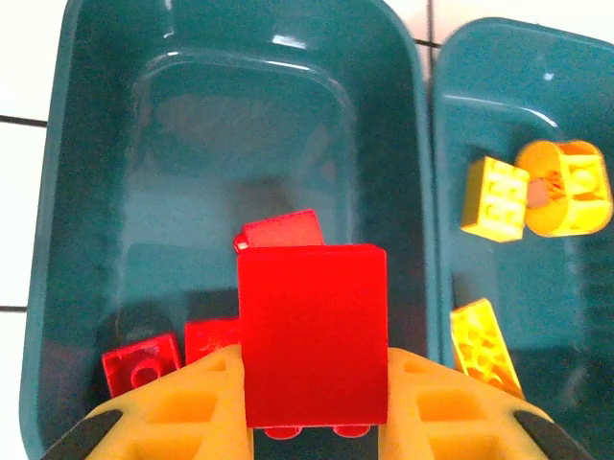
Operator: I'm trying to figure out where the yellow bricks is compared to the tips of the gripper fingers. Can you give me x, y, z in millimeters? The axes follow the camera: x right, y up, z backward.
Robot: 121, 56, -150
